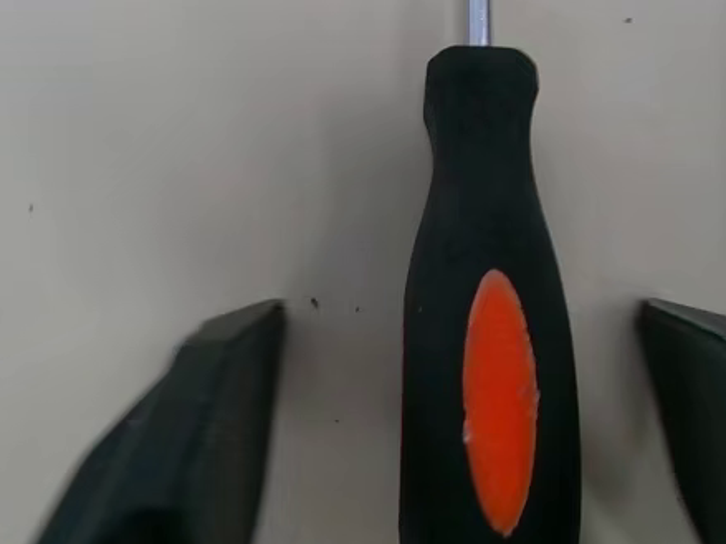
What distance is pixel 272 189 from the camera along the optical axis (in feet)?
0.359

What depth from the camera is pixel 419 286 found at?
0.297 feet

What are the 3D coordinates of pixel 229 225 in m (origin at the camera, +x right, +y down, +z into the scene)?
(-0.022, -0.007, 0.108)

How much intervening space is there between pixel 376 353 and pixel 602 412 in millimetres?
36

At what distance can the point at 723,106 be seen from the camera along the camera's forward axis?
4.21 inches

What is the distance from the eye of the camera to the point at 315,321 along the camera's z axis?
0.103 meters

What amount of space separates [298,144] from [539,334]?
0.052 meters

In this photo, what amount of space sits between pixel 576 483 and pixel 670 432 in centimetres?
1.8

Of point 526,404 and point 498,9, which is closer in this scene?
point 526,404

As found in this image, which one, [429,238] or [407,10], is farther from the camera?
[407,10]

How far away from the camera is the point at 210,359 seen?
0.259 feet

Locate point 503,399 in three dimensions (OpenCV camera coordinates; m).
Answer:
(0.018, 0.016, 0.081)

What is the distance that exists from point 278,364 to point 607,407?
5.1 cm

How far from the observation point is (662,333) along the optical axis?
92 mm

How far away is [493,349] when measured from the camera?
8.3 centimetres

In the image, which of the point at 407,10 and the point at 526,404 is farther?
the point at 407,10

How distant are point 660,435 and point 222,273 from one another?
0.072 meters

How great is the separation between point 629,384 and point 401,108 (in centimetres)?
5.8

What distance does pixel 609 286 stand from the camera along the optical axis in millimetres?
101

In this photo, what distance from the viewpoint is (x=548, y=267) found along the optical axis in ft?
0.289

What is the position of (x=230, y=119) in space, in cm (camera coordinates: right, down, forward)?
(-2.2, -2.6, 11.3)
